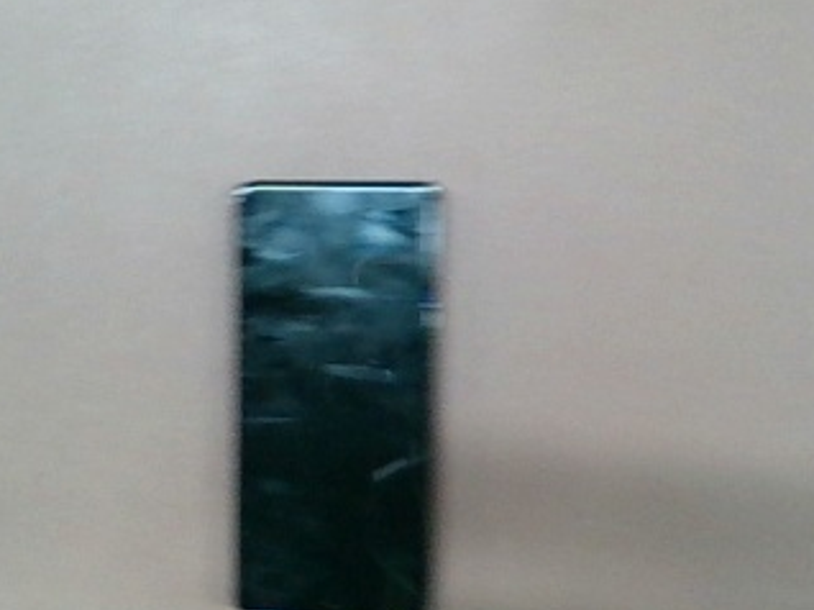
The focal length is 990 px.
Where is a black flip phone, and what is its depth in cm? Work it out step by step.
Pixel: (339, 255)
Edge pixels: (239, 401), (431, 401)
Apparent size = 431 - 239 = 192 px
Actual size ≈ 7.0 cm
Depth = focal length · actual size / apparent size = 990 · 7.0 / 192 = 36.1 cm
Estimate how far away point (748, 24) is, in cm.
34.6
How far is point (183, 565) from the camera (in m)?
0.369
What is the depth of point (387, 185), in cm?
35.4
